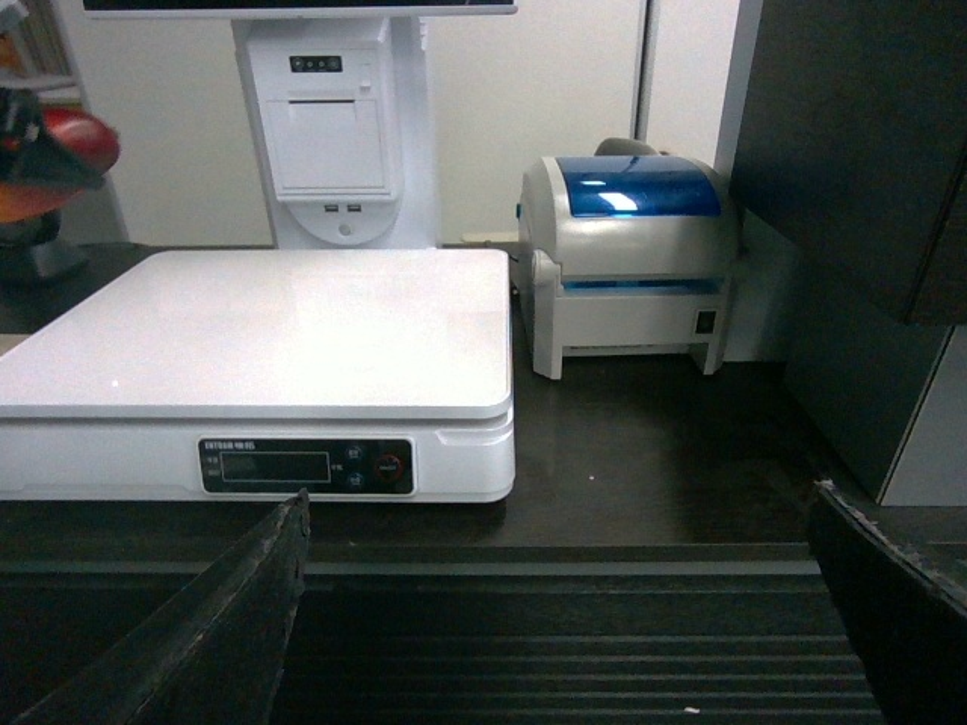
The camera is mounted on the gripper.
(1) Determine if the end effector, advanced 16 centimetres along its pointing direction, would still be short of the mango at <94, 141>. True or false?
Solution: true
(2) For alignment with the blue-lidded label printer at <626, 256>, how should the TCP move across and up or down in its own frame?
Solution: right: 9.2 centimetres and down: 9.6 centimetres
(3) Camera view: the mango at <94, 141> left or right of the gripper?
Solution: left
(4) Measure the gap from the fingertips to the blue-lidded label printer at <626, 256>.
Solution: 42.8 centimetres
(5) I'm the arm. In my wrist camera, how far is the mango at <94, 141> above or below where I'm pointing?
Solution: up: 0.3 centimetres
